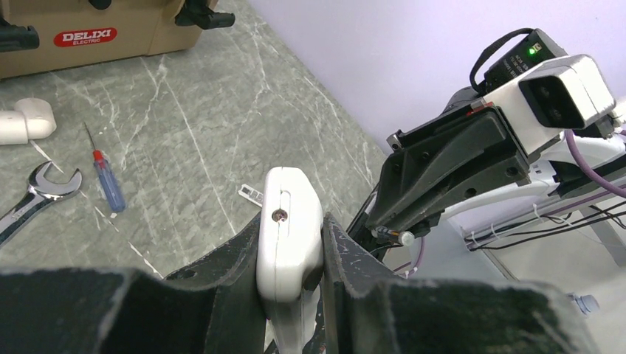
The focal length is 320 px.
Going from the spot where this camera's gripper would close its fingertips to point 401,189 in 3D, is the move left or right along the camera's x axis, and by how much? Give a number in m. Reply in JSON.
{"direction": "right", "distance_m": 0.077}

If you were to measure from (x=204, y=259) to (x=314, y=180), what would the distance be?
0.537 m

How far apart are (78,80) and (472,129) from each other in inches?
19.89

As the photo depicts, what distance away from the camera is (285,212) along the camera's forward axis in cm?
10.2

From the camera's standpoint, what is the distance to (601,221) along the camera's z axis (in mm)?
684

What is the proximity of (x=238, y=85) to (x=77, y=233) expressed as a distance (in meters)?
0.392

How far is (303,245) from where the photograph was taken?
9.7 centimetres

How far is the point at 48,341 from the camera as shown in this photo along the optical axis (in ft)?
0.098

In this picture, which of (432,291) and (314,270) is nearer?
(432,291)

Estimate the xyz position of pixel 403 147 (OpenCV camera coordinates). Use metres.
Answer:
(0.084, -0.029, 0.294)

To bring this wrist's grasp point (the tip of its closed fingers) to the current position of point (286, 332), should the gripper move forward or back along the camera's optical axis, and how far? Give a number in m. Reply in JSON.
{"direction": "back", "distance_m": 0.036}

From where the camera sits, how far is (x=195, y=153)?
49.7 cm

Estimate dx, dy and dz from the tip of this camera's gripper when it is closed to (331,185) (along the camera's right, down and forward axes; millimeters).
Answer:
(44, -4, 498)

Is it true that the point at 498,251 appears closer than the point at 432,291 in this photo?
No

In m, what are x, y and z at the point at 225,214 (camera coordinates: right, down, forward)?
(-0.129, 0.054, 0.474)

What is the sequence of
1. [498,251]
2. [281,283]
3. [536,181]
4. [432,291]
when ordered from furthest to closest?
[498,251] > [536,181] > [281,283] > [432,291]

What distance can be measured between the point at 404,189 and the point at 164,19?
445 millimetres

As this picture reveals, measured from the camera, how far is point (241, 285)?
0.072 metres

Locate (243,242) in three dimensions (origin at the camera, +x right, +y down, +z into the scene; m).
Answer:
(-0.022, 0.020, 0.102)

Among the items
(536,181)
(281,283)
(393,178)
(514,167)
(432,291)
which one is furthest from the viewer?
(536,181)

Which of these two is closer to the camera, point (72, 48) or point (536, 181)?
point (72, 48)

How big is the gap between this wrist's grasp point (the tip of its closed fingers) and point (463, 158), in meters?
0.156

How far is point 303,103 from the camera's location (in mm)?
731

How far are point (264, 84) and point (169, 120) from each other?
24.8cm

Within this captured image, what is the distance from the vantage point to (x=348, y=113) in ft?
2.848

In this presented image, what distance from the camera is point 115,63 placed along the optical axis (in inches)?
19.37

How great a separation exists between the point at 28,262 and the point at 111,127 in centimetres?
19.8
